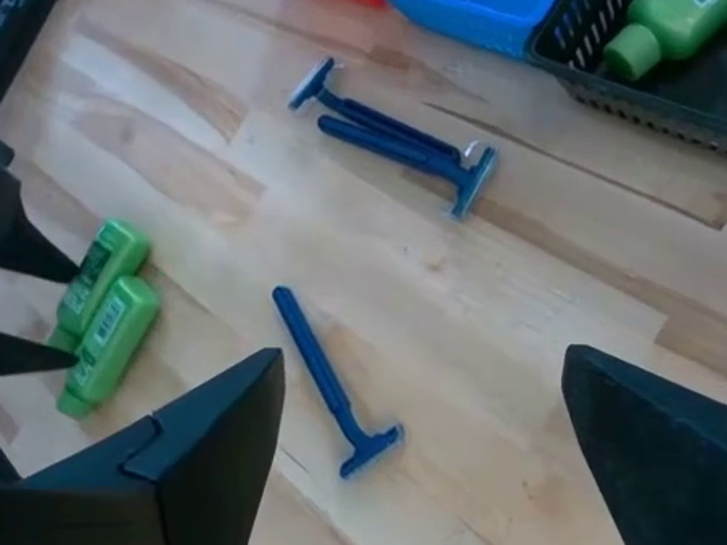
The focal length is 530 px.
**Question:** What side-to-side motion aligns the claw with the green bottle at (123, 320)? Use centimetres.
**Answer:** left: 18 cm

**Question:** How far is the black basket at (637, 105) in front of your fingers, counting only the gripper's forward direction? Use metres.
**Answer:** 0.13 m

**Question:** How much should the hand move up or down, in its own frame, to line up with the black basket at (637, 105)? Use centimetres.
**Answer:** up: 5 cm

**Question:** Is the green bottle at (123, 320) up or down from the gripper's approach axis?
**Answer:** down

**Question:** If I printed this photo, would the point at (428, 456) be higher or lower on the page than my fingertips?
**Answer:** lower

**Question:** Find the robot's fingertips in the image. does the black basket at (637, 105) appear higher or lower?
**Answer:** higher

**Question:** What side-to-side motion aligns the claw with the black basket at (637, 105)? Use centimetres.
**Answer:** right: 9 cm

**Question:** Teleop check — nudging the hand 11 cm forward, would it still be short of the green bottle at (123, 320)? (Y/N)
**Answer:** Y

